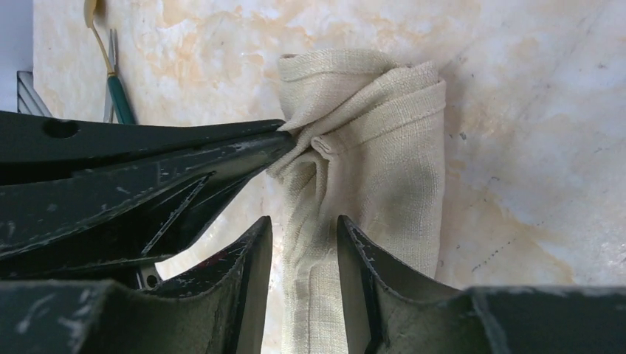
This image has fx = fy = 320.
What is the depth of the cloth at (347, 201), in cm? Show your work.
Actual size ≈ 7.4 cm
Endpoints: (285, 201), (441, 202)
Size in the image = √((441 - 285)² + (202 - 201)²) = 156 px
Depth = focal length · actual size / size in the image = 320 · 7.4 / 156 = 15.2 cm
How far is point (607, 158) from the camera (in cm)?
11.1
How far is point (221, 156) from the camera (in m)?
0.12
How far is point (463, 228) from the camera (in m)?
0.14
